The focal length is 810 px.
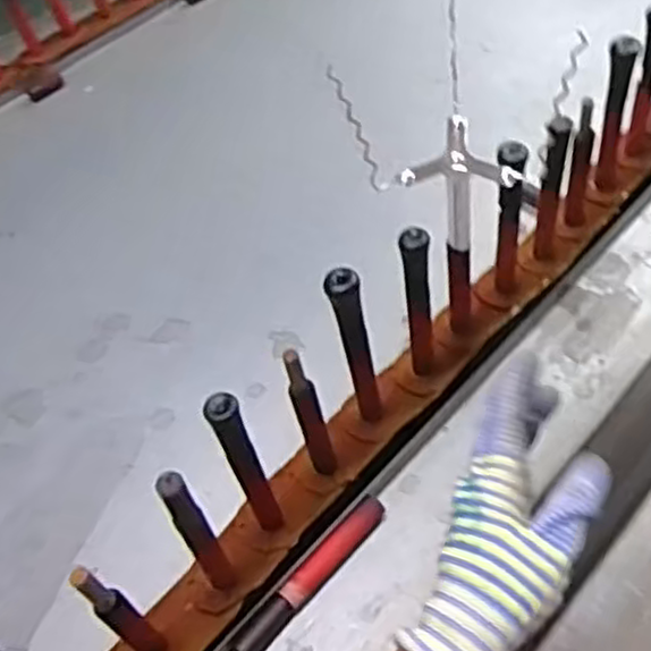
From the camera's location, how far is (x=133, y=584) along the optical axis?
61.6cm

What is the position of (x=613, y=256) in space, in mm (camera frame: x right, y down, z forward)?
(249, -59, 682)

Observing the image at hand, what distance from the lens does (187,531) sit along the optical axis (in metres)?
0.46

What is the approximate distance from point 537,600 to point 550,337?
292 mm

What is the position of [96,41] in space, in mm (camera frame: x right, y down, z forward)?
(-276, -345, 999)

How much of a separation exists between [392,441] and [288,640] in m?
0.15

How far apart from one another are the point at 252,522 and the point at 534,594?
227mm

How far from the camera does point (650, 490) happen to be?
28.82 inches

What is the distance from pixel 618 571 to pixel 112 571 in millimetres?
425

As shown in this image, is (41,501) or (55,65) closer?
(41,501)

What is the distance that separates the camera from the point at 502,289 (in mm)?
642

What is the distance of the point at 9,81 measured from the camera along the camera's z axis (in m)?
0.95

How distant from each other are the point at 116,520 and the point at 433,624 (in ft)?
0.97

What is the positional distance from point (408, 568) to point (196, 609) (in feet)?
0.46

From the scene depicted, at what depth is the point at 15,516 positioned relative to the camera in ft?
2.03

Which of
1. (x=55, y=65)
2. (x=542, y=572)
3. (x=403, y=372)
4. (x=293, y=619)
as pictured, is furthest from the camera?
(x=55, y=65)

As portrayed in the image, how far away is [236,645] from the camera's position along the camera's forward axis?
1.702 feet

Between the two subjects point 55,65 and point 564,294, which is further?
point 55,65

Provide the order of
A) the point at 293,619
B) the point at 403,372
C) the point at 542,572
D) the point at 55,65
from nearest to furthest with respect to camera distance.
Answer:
1. the point at 542,572
2. the point at 293,619
3. the point at 403,372
4. the point at 55,65

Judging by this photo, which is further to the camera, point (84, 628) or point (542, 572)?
point (84, 628)

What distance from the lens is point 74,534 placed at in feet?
1.96

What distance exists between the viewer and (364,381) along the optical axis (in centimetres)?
56.5

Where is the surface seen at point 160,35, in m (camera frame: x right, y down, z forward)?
(-0.204, -0.361, 1.019)
